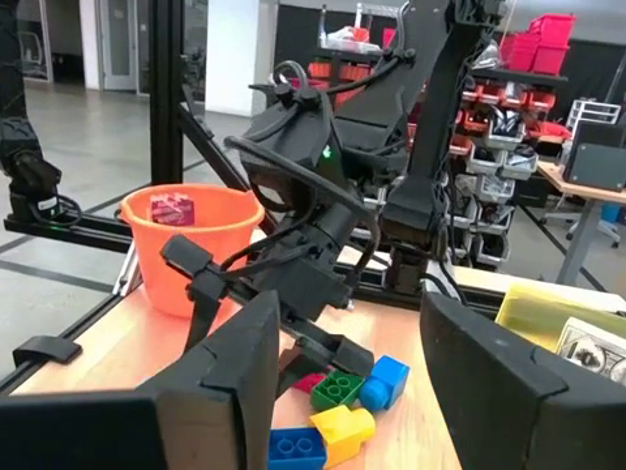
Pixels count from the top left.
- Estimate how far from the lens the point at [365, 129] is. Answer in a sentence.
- The camera sees the point at [365, 129] at a depth of 0.348m.
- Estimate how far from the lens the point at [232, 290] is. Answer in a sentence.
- The camera sees the point at [232, 290] at a depth of 0.319m.
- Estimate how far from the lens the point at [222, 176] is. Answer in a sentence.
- The camera sees the point at [222, 176] at a depth of 0.570m.
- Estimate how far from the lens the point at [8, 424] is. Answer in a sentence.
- The camera sees the point at [8, 424] at a depth of 0.035m.
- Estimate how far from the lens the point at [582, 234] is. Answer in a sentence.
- The camera sees the point at [582, 234] at a depth of 2.210m.
